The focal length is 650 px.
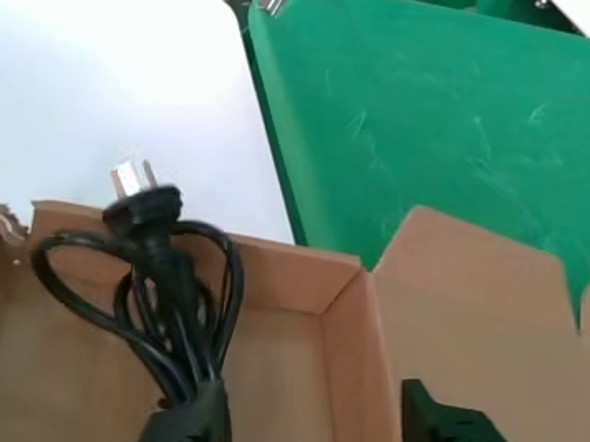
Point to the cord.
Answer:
(151, 288)

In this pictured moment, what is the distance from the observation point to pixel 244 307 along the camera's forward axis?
0.36 m

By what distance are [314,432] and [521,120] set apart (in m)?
0.34

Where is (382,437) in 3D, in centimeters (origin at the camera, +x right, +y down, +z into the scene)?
(4.0, 9.9, 30.5)

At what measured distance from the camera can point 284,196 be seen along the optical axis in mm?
431

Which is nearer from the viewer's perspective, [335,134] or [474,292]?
[474,292]

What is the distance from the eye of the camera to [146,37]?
47.3 cm

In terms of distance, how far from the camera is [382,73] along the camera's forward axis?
52.4 centimetres

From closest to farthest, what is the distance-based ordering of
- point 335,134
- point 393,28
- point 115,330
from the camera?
point 115,330 → point 335,134 → point 393,28

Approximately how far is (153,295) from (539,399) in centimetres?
21.9

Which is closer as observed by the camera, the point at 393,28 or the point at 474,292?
the point at 474,292

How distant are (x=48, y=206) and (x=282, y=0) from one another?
318 mm

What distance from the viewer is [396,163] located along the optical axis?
1.525 feet

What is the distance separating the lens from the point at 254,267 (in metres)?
0.34

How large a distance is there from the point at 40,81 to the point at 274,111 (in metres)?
0.16

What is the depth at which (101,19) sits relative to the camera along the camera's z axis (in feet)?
1.53

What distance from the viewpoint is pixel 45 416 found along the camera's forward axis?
291mm

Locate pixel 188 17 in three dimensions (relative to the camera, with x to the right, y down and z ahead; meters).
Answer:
(-0.085, -0.162, 0.504)
